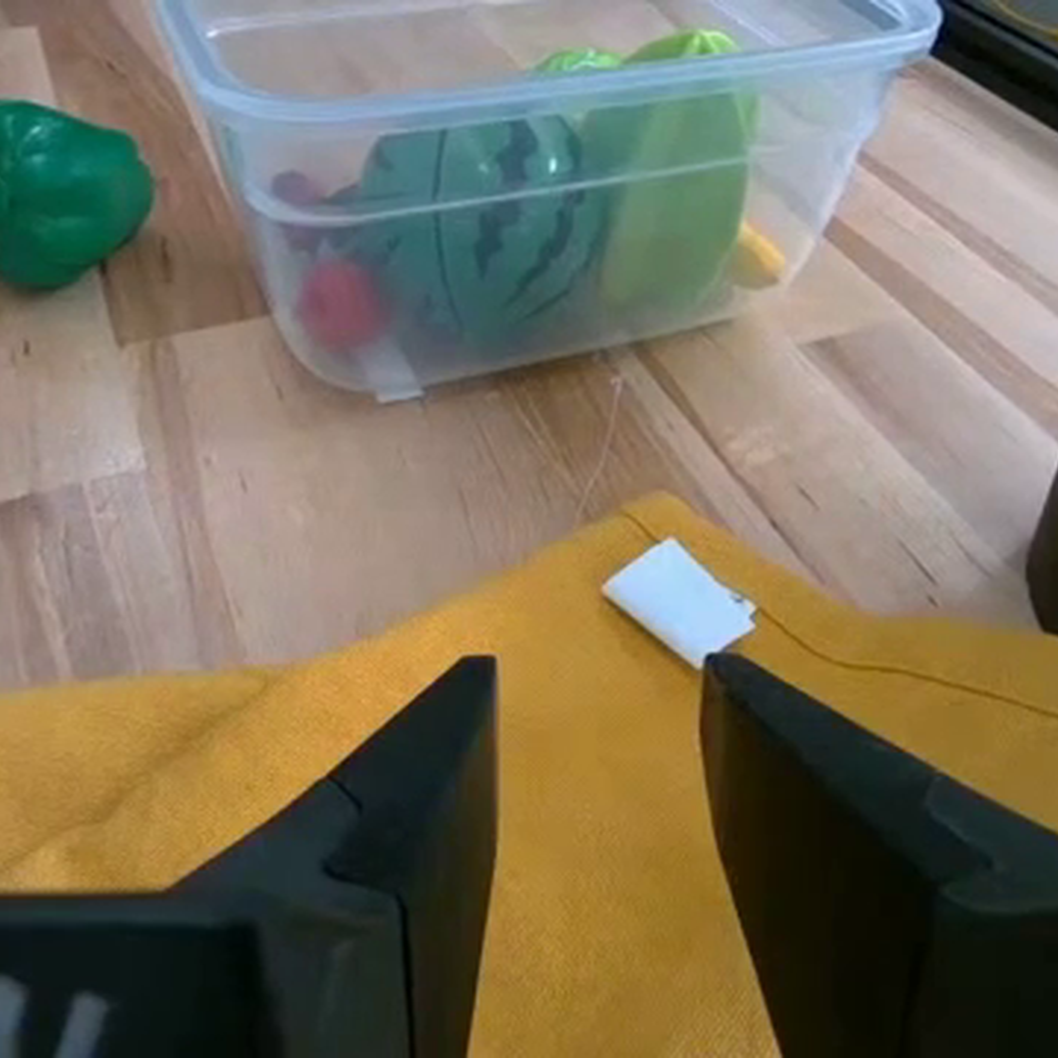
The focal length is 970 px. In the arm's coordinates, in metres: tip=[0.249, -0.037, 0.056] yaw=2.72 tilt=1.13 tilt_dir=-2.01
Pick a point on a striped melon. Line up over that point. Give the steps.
Striped melon: at (477, 260)
Spot straight below the gripper: (566, 922)
Error right in the picture: about -0.018 m
Error up in the picture: about 0.139 m
Picture right, in the arm's axes = (cos(yaw), sin(yaw)) = (cos(2.72), sin(2.72)) = (-0.912, 0.409)
Picture up, in the arm's axes = (-sin(yaw), cos(yaw)) = (-0.409, -0.912)
Move = error right * picture right + error up * picture up = -0.018 * (-0.912, 0.409) + 0.139 * (-0.409, -0.912) = (-0.040, -0.134) m
New position = tip + move = (0.249, -0.037) + (-0.040, -0.134) = (0.209, -0.171) m
Distance to move = sqrt((-0.040)^2 + (-0.134)^2) = 0.140 m
Lined up before moving (within 0.02 m)? 0.140 >= 0.02, so no
